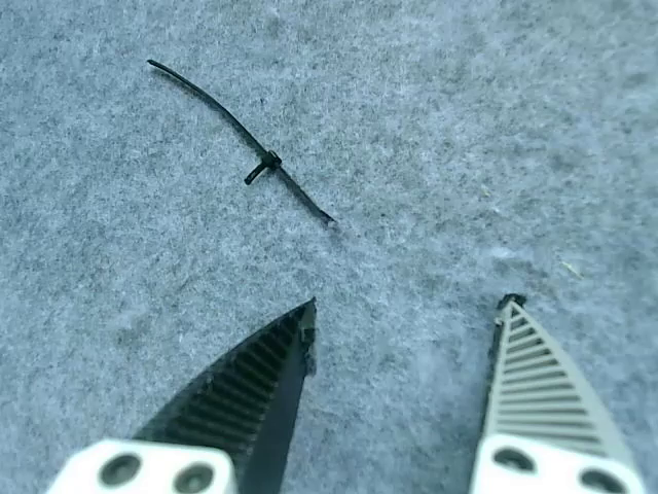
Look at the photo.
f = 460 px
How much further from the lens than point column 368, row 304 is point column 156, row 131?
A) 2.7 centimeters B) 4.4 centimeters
B) 4.4 centimeters
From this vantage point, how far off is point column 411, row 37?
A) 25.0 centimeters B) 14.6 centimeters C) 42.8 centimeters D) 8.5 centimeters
B) 14.6 centimeters
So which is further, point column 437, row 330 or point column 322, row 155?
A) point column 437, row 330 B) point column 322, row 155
B) point column 322, row 155
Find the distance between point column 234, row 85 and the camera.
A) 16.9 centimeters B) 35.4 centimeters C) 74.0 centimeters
A) 16.9 centimeters
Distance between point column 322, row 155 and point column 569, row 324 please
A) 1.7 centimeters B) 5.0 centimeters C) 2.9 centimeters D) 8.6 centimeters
D) 8.6 centimeters
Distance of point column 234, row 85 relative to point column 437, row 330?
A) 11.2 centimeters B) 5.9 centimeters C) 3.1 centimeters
A) 11.2 centimeters
